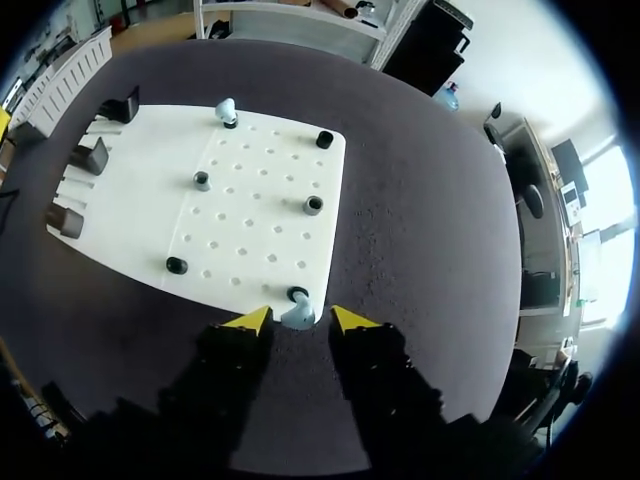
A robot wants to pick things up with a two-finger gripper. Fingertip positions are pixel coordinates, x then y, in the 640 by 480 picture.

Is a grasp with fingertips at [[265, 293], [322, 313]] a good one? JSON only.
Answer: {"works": true}

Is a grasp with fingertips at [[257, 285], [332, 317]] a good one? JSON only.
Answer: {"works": true}

